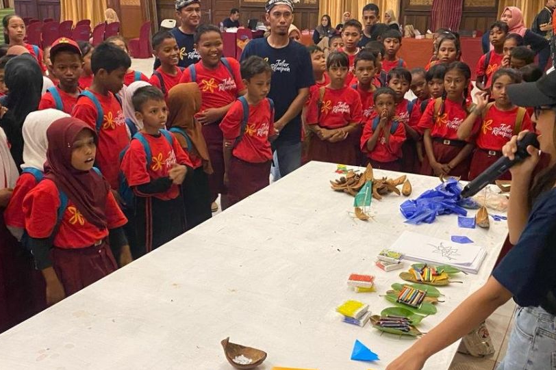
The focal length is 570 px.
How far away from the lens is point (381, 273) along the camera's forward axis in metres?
1.98

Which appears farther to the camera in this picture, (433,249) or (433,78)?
(433,78)

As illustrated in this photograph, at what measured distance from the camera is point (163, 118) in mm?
2771

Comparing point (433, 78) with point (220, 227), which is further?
point (433, 78)

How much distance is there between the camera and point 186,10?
4.43 metres

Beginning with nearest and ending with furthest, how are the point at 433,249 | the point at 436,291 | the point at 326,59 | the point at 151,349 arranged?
the point at 151,349 → the point at 436,291 → the point at 433,249 → the point at 326,59

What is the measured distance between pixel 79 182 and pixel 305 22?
1205 cm

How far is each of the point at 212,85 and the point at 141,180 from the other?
1101mm

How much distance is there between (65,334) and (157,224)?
53.0 inches

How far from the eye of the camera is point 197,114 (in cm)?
351

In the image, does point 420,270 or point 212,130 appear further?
point 212,130

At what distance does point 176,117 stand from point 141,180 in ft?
1.82

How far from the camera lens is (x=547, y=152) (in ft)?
4.33

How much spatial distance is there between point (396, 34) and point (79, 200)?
3.62m

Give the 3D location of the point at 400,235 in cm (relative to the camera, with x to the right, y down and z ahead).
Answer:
(50, 21, 229)

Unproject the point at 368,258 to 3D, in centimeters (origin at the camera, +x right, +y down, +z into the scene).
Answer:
(34, 28, 209)

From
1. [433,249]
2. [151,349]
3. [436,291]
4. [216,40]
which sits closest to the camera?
[151,349]

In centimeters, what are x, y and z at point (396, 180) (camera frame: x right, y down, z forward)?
(62, -2, 293)

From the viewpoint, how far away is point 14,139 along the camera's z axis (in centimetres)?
271

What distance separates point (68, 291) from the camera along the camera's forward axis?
2351 mm

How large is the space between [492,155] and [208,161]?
1714 millimetres

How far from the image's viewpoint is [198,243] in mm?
2221

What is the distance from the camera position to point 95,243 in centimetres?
233
